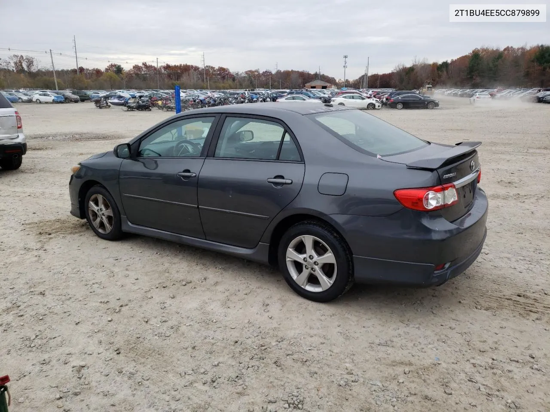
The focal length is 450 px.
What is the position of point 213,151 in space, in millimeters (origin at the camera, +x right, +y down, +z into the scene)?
(-588, -523, 4266)

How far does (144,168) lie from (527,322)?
376 cm

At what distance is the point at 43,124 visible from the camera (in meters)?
23.5

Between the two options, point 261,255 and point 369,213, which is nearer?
point 369,213

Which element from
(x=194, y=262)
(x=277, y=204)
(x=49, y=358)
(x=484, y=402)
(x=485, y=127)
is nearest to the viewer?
(x=484, y=402)

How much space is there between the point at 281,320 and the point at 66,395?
1558 millimetres

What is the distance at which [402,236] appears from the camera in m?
3.19

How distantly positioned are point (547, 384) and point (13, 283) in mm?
4383

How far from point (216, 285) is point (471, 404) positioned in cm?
234

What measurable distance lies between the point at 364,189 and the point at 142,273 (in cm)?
240

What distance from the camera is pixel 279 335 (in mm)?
3301

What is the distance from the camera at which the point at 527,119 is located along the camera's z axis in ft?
74.0

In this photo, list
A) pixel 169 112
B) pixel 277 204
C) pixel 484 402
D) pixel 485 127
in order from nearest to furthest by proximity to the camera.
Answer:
pixel 484 402, pixel 277 204, pixel 485 127, pixel 169 112

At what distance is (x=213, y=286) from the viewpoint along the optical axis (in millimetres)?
4109

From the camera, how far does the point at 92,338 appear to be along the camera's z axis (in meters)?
3.31

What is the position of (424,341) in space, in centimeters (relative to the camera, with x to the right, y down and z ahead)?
(107, 97, 319)

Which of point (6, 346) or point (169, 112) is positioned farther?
point (169, 112)

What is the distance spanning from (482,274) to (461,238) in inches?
45.9

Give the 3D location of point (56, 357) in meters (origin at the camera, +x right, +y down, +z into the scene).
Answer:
(-1.50, 1.05, 3.09)

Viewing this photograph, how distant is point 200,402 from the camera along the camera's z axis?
104 inches

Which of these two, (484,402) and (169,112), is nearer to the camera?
(484,402)

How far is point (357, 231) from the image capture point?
3.34 metres

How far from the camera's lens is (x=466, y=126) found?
19.5 meters
